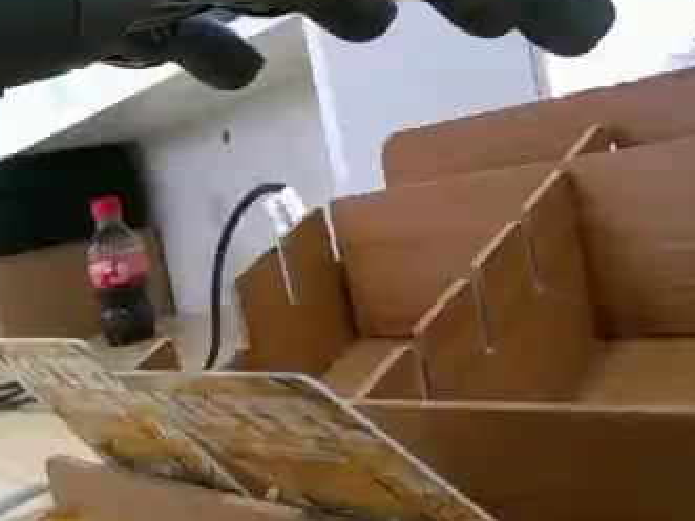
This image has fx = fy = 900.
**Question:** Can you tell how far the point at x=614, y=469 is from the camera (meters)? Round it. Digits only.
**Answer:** 0.14

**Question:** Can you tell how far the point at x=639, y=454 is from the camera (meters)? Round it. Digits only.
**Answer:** 0.14

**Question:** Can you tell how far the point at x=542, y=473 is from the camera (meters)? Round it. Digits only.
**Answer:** 0.15

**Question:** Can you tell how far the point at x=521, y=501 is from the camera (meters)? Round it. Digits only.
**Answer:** 0.16

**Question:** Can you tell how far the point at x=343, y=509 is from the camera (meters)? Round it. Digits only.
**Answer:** 0.15

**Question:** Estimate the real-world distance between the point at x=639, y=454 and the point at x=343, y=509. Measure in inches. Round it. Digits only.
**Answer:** 2

